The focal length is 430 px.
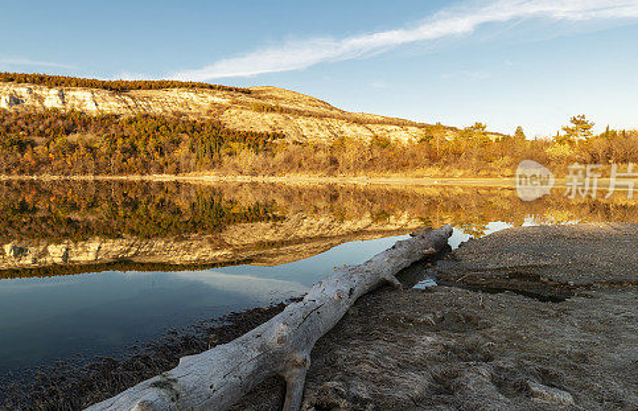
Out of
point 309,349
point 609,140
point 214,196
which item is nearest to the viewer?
point 309,349

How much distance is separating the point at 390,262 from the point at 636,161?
68.6 m

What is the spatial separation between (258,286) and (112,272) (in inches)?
184

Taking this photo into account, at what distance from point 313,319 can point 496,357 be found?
109 inches

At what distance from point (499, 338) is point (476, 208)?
2867cm

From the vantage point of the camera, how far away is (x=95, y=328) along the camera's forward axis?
8380 millimetres

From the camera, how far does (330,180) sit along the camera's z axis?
251 ft

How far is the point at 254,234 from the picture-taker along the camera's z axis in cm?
2059

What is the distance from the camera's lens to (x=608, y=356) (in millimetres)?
7018

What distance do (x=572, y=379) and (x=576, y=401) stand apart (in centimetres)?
64

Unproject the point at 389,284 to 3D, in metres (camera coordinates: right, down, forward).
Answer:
(1.79, 2.09, 11.85)

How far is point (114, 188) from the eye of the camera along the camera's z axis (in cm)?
5492

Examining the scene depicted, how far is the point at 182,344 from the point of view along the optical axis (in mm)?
7573

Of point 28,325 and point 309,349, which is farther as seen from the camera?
point 28,325

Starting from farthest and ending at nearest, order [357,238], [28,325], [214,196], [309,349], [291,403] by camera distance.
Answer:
[214,196], [357,238], [28,325], [309,349], [291,403]

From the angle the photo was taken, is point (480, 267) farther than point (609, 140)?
No

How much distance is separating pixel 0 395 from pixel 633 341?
9719mm

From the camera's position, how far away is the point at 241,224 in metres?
23.8

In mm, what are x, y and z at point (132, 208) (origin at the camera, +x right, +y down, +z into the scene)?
(-13945, 170, 30632)

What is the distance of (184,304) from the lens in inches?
398

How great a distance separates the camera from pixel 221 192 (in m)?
49.2

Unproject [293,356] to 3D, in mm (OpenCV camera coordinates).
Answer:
(-364, 1941, 5685)

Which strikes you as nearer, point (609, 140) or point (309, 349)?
point (309, 349)
